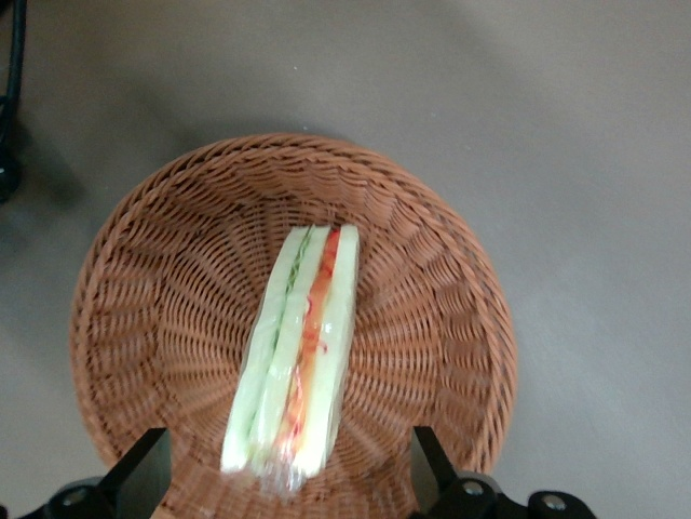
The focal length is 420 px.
Find the basket. Give the pixel, then the depth in cm. (432, 324), 29 cm
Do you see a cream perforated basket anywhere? No
